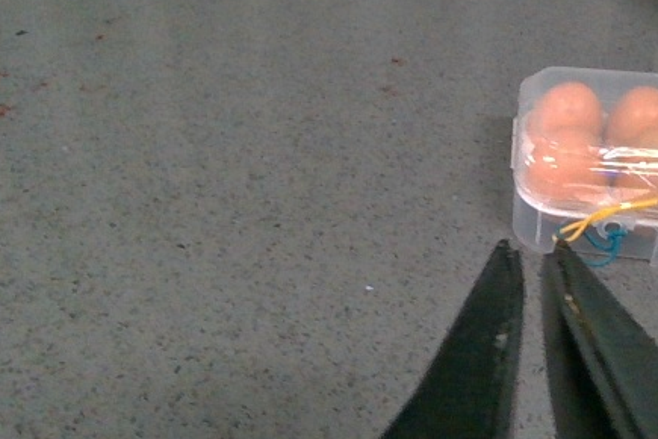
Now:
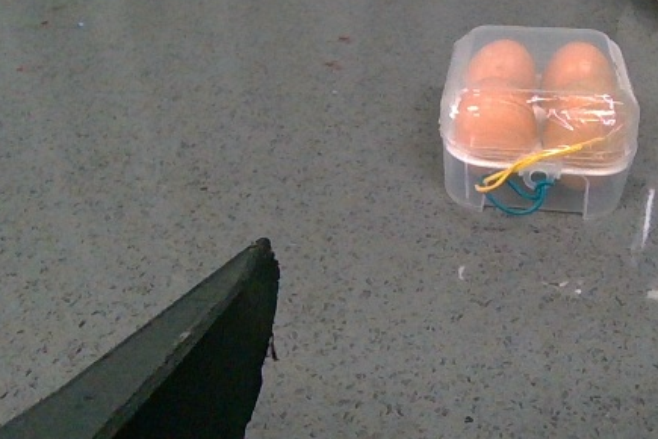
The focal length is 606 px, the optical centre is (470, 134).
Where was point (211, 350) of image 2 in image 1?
on the gripper
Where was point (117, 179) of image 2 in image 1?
[191, 213]
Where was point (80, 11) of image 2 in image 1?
[133, 24]
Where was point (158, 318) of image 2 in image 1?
on the gripper
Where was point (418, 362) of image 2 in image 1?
hidden
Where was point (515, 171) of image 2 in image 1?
[590, 223]
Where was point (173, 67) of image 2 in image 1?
[231, 89]
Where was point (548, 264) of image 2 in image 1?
hidden
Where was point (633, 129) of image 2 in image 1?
out of view
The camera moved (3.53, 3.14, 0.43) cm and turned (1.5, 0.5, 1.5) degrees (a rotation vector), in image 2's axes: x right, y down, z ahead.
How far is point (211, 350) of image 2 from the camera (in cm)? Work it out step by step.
In image 1: it moves with the camera, so can't triangulate
Depth: about 7.8 cm
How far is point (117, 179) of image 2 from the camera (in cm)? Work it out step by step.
In image 1: (191, 213)
Lens distortion: small
Corrected for the turn = (191, 213) rotated by (-1.5, -0.5, -1.5) degrees = (186, 237)
Disparity in x = 186 - 117 = 69 px
Pixels from centre = 186 - 470 = -284 px
Depth = (focal length * move right - pixels from centre * move ahead) / disparity = (606 * 3.53 - (-284) * 0.43) / 69 = (2139.18 - (-122.12)) / 69 = 2261.3 / 69 = 32.8 cm
